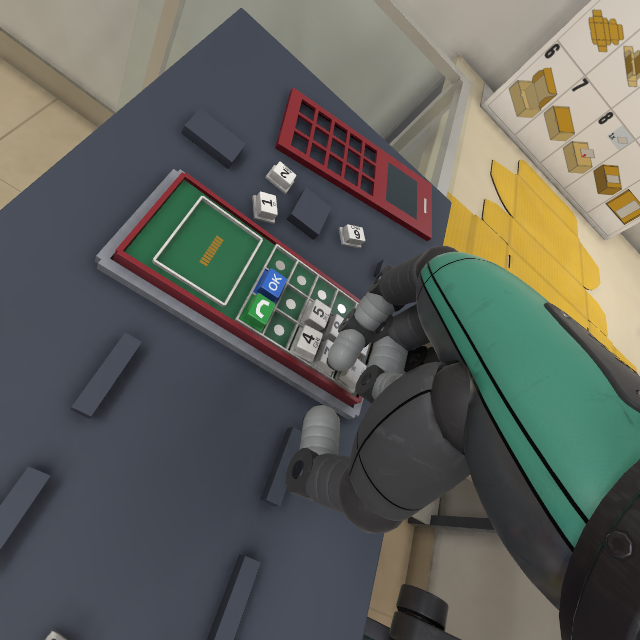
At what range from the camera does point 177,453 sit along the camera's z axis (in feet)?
0.573

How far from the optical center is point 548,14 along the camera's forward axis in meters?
0.703

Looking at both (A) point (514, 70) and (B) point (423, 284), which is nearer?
(B) point (423, 284)

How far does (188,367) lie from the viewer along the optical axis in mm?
190

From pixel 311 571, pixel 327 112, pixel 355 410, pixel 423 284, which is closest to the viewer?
pixel 423 284

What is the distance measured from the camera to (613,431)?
0.069 m

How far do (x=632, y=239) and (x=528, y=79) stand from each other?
20.86 inches

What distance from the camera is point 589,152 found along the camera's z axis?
0.767m

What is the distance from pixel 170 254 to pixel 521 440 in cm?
16.9

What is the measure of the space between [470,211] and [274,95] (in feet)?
1.293

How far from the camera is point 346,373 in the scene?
0.213m

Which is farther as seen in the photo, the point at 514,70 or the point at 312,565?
the point at 514,70

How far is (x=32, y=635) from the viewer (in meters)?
0.132

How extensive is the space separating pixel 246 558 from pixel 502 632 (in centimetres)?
114.6

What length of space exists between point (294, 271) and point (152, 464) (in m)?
0.121

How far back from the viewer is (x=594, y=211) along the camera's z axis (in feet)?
2.769

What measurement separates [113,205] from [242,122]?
4.38 inches

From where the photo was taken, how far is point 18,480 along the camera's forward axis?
0.452ft

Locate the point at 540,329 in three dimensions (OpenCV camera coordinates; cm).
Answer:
(5.0, 0.2, 9.1)

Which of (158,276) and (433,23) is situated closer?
(158,276)

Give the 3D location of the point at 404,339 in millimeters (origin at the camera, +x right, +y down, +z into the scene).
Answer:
(36, 8, 174)

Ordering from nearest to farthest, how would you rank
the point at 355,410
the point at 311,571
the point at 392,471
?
the point at 392,471
the point at 311,571
the point at 355,410

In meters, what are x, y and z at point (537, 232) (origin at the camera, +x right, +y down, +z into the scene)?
(0.377, -0.152, 0.697)
